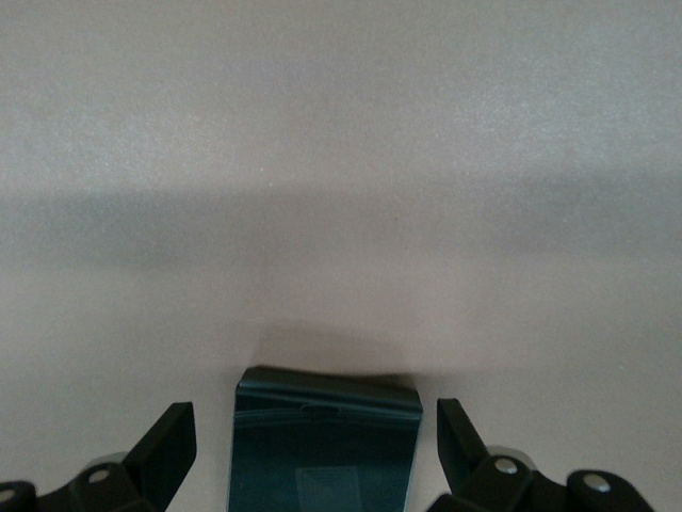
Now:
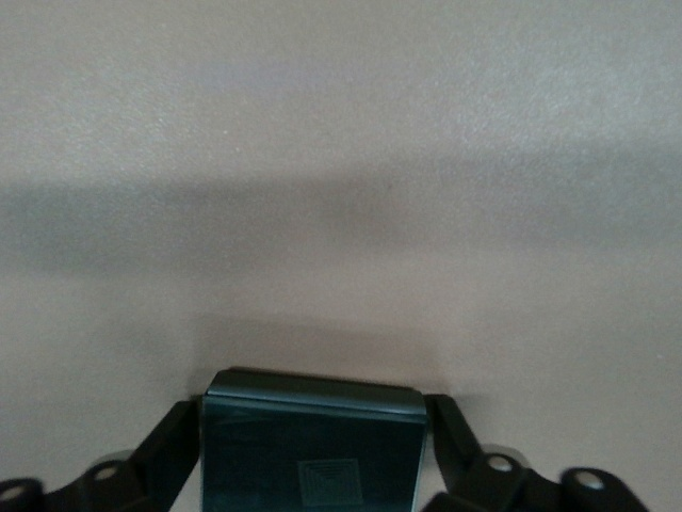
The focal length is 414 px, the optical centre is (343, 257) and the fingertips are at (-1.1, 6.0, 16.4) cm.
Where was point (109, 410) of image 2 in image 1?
[152, 397]
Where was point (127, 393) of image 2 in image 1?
[168, 383]
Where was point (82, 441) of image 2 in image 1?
[127, 423]
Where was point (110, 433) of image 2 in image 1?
[152, 418]
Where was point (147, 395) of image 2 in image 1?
[186, 385]
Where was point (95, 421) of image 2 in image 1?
[140, 407]
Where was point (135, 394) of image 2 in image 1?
[176, 384]
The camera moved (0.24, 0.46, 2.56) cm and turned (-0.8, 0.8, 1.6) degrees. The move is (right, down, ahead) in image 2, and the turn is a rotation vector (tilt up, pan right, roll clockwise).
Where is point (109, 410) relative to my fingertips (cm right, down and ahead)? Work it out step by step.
Match in image 1: (152, 397)
Lens distortion: small
With the camera's turn undone = (152, 397) rotated by (0.8, -0.8, -1.6) degrees = (150, 397)
Disparity in x = 150 - 109 = 41 px
Pixels from centre = 150 - 343 = -193 px
Depth = (focal length * move right - pixels from centre * move ahead) / disparity = (414 * 0.24 - (-193) * 2.56) / 41 = (99.36 - (-494.08)) / 41 = 593.44 / 41 = 14.5 cm
Right of the camera = (x - centre x) * depth / focal length = (109 - 343) * 14.5 / 414 = -8.2 cm
Down from the camera = (y - centre y) * depth / focal length = (410 - 257) * 14.5 / 414 = 5.4 cm
From the fingertips = (right, down, depth) - fingertips = (-8.2, 5.4, 14.5) - (-1.1, 6.0, 16.4) = (-7.1, -0.6, -1.9) cm
Between the fingers? no
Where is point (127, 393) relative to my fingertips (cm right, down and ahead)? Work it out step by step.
Match in image 1: (168, 383)
Lens distortion: small
With the camera's turn undone = (168, 383) rotated by (0.8, -0.8, -1.6) degrees = (165, 382)
Disparity in x = 165 - 127 = 38 px
Pixels from centre = 165 - 343 = -178 px
Depth = (focal length * move right - pixels from centre * move ahead) / disparity = (414 * 0.24 - (-178) * 2.56) / 38 = (99.36 - (-455.68)) / 38 = 555.04 / 38 = 14.6 cm
Right of the camera = (x - centre x) * depth / focal length = (127 - 343) * 14.6 / 414 = -7.6 cm
Down from the camera = (y - centre y) * depth / focal length = (393 - 257) * 14.6 / 414 = 4.8 cm
From the fingertips = (right, down, depth) - fingertips = (-7.6, 4.8, 14.6) - (-1.1, 6.0, 16.4) = (-6.5, -1.2, -1.8) cm
Between the fingers? no
